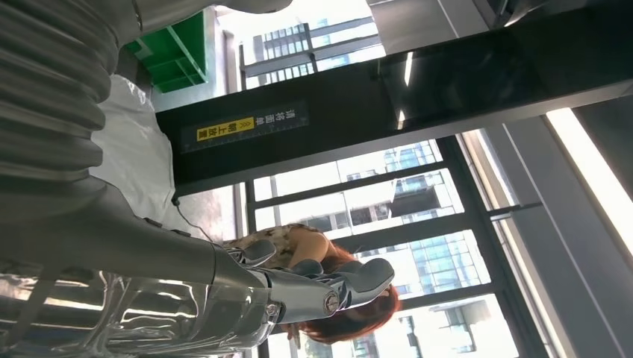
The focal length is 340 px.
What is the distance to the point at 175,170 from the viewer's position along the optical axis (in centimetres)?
46.4
